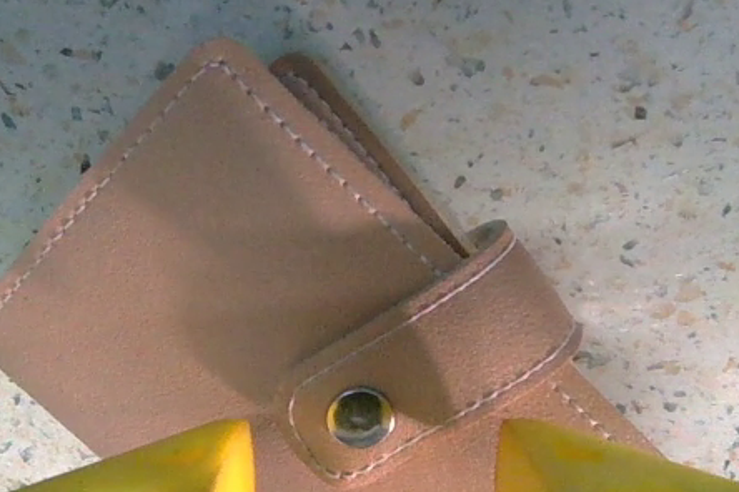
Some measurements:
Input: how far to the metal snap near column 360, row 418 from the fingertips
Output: 0.5 cm
